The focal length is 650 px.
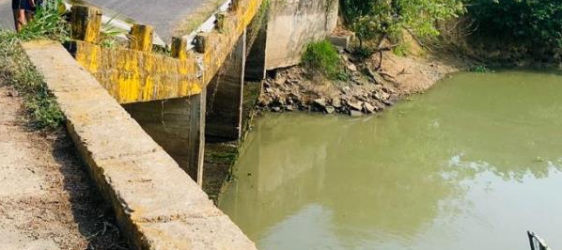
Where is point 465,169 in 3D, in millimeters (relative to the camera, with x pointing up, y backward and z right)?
(-1041, -15298, 4314)

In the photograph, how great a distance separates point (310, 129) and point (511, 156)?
513 cm

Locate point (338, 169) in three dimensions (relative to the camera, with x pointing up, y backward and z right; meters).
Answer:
(-1.01, -14.90, 1.32)

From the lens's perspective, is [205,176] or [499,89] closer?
[205,176]

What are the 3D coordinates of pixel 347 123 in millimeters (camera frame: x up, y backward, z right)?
(41, -18061, 1832)

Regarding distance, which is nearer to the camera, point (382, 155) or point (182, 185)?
point (182, 185)

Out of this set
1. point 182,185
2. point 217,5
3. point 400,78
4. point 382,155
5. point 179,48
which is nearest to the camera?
point 182,185

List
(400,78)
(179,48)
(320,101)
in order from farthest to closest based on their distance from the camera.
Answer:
(400,78) → (320,101) → (179,48)

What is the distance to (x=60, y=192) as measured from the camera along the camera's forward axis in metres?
3.64

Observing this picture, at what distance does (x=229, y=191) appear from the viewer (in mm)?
12978

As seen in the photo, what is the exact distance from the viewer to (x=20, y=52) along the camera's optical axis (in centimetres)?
666

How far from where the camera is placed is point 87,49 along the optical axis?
667 cm

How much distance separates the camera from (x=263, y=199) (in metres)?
13.1

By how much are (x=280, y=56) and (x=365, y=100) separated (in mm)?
2862

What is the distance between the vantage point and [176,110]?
9.42 m

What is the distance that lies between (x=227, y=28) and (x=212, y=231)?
316 inches

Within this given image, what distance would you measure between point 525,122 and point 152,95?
48.2 ft

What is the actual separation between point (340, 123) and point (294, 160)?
2981 mm

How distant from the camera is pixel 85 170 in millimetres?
3910

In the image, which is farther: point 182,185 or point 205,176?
point 205,176

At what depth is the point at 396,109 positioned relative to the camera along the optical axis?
19.9 m

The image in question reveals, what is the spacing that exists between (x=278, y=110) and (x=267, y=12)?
2.77 metres

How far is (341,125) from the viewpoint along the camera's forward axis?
17890 mm
